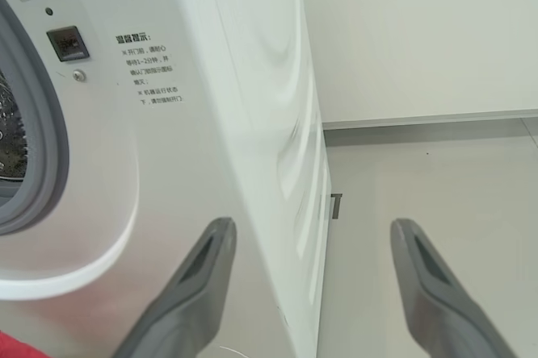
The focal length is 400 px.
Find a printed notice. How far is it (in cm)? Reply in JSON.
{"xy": [145, 52], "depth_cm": 24.2}
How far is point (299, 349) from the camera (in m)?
0.462
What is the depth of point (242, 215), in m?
0.318
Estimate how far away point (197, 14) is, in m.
0.239
